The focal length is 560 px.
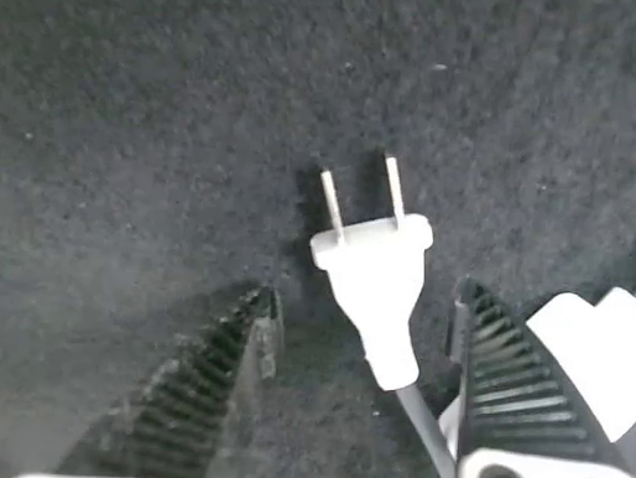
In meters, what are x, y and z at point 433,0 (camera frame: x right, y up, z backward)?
(0.022, 0.045, -0.104)

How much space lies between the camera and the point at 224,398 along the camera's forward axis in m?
0.096

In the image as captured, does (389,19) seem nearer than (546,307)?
Yes

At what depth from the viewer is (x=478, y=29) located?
0.108m

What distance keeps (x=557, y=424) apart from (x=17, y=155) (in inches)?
4.15

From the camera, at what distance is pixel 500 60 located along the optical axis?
0.111 meters

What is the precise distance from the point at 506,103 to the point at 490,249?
0.035 m

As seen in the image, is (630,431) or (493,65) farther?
(630,431)

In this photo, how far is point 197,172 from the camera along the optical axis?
11.4 cm

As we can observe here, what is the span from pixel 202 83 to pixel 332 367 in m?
0.075

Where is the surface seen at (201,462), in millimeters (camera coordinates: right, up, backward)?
(-17, -33, -83)

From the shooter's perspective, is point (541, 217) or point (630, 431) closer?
point (541, 217)

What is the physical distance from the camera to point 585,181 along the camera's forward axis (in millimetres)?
127

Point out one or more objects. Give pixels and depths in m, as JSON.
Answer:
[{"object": "white two-prong plug", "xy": [371, 275], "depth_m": 0.118}, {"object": "white outlet socket", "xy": [598, 354], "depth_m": 0.131}]

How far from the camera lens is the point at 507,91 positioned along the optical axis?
0.114 meters

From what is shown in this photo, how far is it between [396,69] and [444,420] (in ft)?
0.309

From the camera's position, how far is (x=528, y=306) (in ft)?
0.464

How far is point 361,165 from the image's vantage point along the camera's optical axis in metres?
0.118
